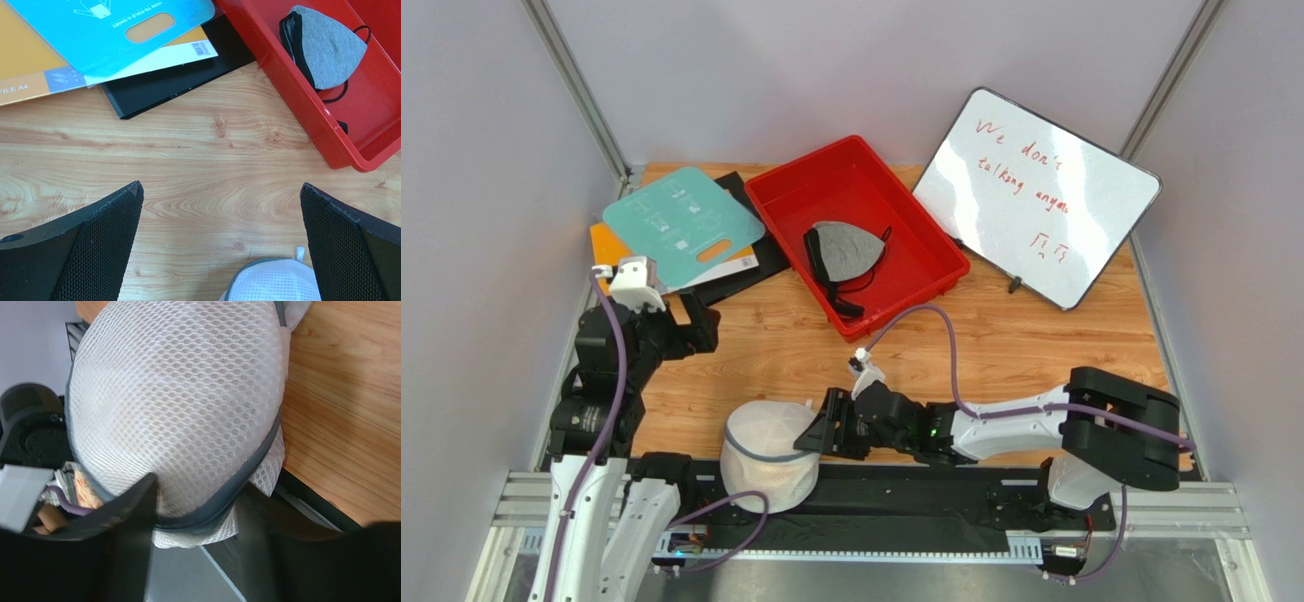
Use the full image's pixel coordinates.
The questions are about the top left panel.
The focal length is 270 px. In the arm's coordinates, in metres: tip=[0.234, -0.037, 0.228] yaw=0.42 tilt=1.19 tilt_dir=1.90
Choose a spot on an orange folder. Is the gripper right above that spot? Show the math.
Orange folder: pixel (8, 56)
Where the gripper would land: (184, 217)
Error right in the image ≈ -0.229 m
Error up in the image ≈ 0.183 m
Image right, in the arm's axes = (cos(yaw), sin(yaw)) = (cos(0.42), sin(0.42)) = (0.913, 0.408)
Image up, in the arm's axes = (-sin(yaw), cos(yaw)) = (-0.408, 0.913)
Move = error right × image right + error up × image up = -0.229 × (0.913, 0.408) + 0.183 × (-0.408, 0.913) = (-0.284, 0.074) m
Target = tip + move = (0.234, -0.037) + (-0.284, 0.074) = (-0.050, 0.037) m
Length of the move = √((-0.284)² + 0.074²) = 0.293 m
Lined up (within 0.02 m)? 0.293 ≥ 0.02, so no
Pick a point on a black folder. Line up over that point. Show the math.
Black folder: pixel (165, 84)
Where the gripper would land: (184, 217)
Error right in the image ≈ -0.039 m
Error up in the image ≈ 0.184 m
Image right, in the arm's axes = (cos(yaw), sin(yaw)) = (cos(0.42), sin(0.42)) = (0.913, 0.408)
Image up, in the arm's axes = (-sin(yaw), cos(yaw)) = (-0.408, 0.913)
Move = error right × image right + error up × image up = -0.039 × (0.913, 0.408) + 0.184 × (-0.408, 0.913) = (-0.111, 0.152) m
Target = tip + move = (0.234, -0.037) + (-0.111, 0.152) = (0.123, 0.115) m
Length of the move = √((-0.111)² + 0.152²) = 0.188 m
Lined up before the move (within 0.02 m)? 0.188 ≥ 0.02, so no
